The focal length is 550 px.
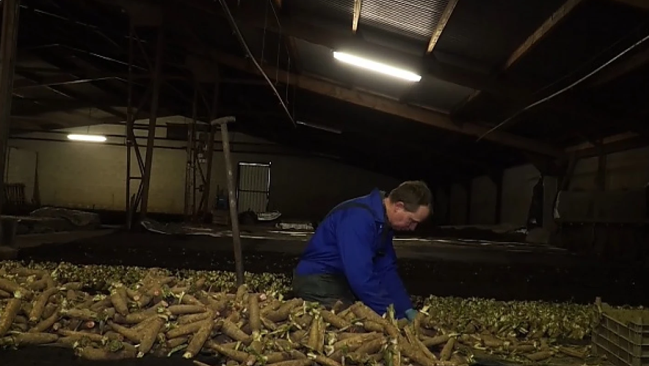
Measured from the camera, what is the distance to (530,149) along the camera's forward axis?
482 inches

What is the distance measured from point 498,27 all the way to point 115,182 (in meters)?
18.3

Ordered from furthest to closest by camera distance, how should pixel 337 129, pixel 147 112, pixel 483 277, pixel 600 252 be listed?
pixel 147 112 → pixel 337 129 → pixel 600 252 → pixel 483 277

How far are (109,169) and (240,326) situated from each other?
785 inches

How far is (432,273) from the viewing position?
21.2 ft

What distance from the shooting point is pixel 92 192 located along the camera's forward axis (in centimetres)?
2181

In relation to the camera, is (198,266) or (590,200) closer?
(198,266)

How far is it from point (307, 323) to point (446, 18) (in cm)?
464

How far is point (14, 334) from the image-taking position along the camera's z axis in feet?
11.5

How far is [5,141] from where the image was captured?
20.6 ft

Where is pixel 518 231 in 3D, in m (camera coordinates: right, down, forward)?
(4.55, 1.14, 12.94)

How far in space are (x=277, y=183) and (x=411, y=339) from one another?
772 inches

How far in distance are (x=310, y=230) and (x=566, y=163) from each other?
5938 mm

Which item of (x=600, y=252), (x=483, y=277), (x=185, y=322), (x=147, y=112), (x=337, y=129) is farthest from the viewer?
(x=147, y=112)

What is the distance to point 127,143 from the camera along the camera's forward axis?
439 inches

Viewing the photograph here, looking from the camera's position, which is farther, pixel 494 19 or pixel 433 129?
pixel 433 129

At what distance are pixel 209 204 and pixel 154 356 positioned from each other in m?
19.3

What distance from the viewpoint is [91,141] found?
860 inches

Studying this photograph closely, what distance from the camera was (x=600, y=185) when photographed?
35.2 feet

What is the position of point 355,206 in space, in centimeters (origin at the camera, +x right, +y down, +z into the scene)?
(21, 16, 381)

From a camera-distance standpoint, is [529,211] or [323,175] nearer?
[529,211]

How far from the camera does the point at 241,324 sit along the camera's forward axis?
3.63 metres

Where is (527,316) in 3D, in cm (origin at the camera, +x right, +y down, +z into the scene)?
(182, 120, 494)
